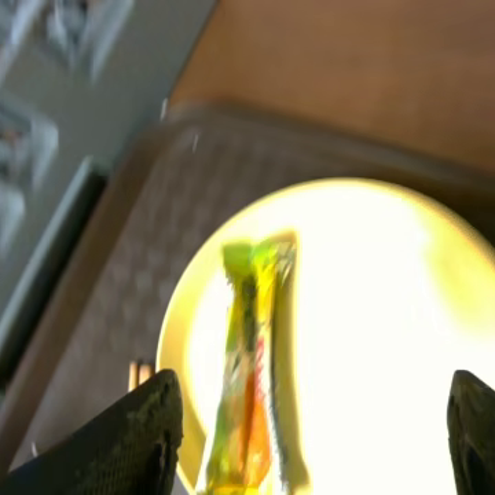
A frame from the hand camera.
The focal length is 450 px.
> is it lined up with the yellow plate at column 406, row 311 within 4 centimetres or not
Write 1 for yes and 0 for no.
0
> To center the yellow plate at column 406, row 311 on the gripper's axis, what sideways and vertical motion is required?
right: 4.8 centimetres, then down: 5.3 centimetres
